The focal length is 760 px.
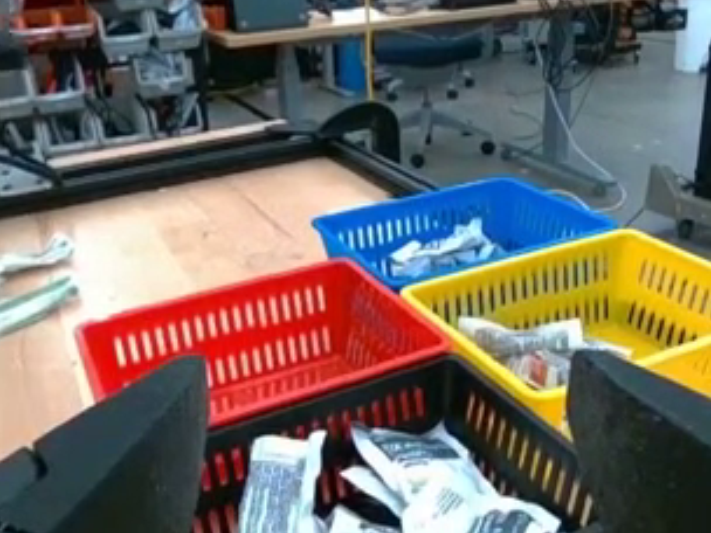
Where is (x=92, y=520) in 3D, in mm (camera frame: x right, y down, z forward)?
(-23, 22, 65)

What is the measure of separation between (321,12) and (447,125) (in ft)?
3.867

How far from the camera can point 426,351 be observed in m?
0.331

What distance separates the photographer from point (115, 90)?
2.309 metres

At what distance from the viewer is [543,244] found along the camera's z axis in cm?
49.7

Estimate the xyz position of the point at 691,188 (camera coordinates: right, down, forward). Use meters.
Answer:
(1.072, -0.253, 2.496)

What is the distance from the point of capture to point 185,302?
38.7 cm

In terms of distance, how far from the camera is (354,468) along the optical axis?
0.301 metres

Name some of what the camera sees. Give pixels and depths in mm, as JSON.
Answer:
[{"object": "trays", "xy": [384, 400], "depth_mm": 321}]

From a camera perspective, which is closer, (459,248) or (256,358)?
(256,358)

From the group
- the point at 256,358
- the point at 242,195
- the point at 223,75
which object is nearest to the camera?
the point at 256,358

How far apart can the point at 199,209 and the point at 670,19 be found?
5.180 m

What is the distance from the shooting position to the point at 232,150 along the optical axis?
0.791 metres

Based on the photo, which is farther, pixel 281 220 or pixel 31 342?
pixel 281 220

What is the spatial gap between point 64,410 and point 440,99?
4009 millimetres

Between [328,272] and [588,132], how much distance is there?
3.328m

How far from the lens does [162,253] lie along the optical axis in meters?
0.591

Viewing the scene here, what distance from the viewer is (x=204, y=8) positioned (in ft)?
7.923
